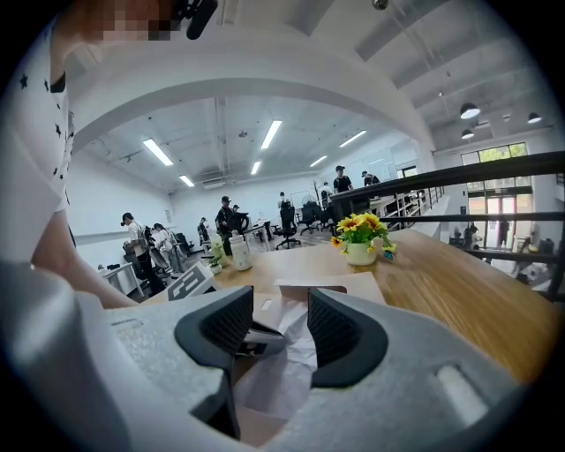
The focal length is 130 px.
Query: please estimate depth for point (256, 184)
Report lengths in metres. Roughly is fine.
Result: 5.7 m
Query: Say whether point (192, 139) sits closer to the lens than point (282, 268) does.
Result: no
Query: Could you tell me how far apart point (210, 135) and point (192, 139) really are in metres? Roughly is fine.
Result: 0.5 m
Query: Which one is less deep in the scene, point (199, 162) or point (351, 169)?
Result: point (199, 162)
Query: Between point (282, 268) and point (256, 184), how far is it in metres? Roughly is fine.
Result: 5.6 m
